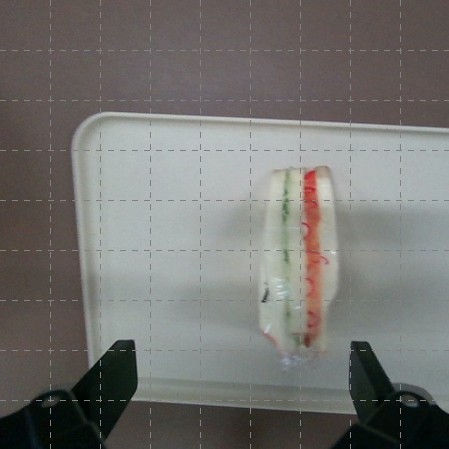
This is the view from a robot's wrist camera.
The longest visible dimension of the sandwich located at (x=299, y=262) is 0.149 m.
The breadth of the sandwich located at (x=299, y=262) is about 0.059 m.
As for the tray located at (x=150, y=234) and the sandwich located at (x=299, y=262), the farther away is the tray.
